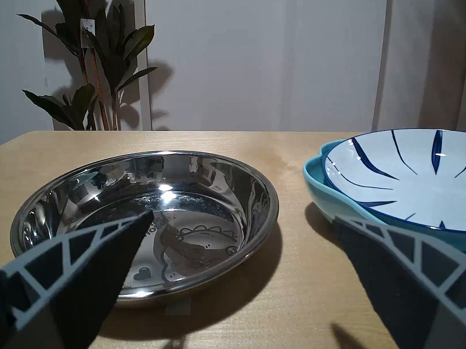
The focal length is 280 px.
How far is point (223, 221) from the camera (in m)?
0.243
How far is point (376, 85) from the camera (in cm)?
152.9
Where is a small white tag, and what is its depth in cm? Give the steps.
Pixel: (86, 24)
Edge pixels: (87, 19), (87, 48)
Size in the image = 48 − 19 = 29 px
Real size ≈ 12.8 cm
Distance = focal length × real size / size in the image = 280 × 12.8 / 29 = 123.6 cm
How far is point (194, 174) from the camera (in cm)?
28.4
